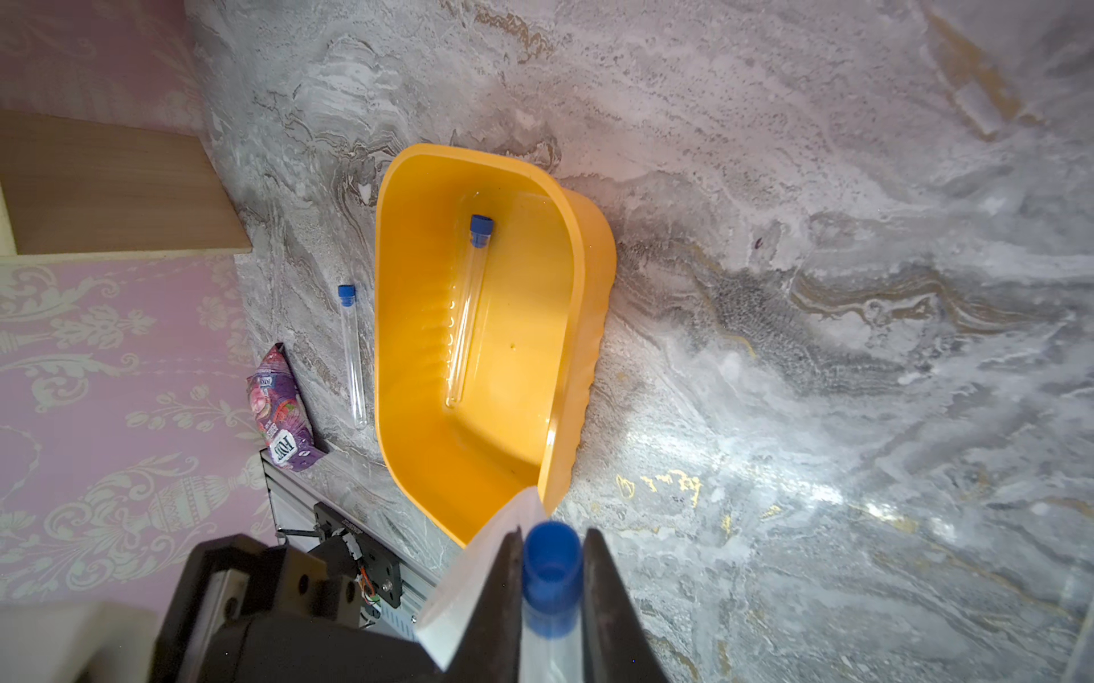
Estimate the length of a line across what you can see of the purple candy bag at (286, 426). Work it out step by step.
True size ≈ 16.0 cm
Edge pixels: (261, 361), (303, 469)
Apparent size = √((303 - 261)² + (469 - 361)²) = 116 px
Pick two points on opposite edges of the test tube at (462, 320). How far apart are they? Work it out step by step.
True size ≈ 16.0 cm
Edge pixels: (447, 405), (482, 216)
Apparent size = √((482 - 447)² + (405 - 216)²) = 192 px
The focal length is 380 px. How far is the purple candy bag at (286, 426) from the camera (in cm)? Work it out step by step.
Distance = focal length × true size / apparent size = 380 × 16.0 / 116 = 52.4 cm
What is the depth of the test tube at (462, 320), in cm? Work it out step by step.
Distance = focal length × true size / apparent size = 380 × 16.0 / 192 = 31.7 cm
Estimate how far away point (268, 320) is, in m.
0.567
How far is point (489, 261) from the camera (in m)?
0.291
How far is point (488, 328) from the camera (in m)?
0.306
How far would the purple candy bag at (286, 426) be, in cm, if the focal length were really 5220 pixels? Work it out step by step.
Distance = focal length × true size / apparent size = 5220 × 16.0 / 116 = 720.0 cm
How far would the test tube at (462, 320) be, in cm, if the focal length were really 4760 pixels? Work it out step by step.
Distance = focal length × true size / apparent size = 4760 × 16.0 / 192 = 396.7 cm
